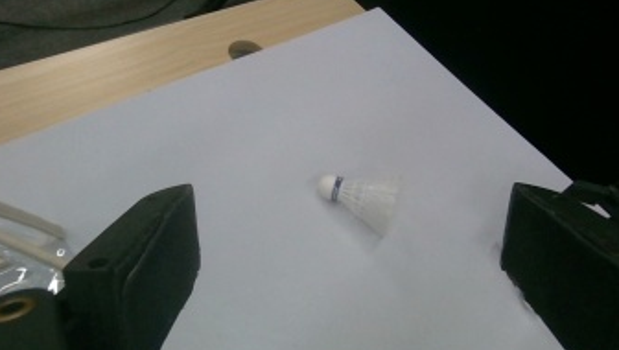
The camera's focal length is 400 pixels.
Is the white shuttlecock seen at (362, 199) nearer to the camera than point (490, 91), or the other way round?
The white shuttlecock seen at (362, 199)

